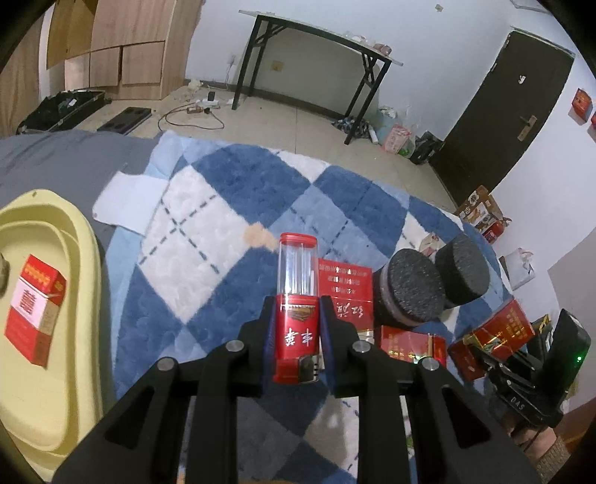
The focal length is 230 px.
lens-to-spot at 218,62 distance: 4.4 feet
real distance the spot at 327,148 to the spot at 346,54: 2.9 feet
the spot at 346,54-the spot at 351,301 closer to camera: the spot at 351,301
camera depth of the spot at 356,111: 5.7 feet
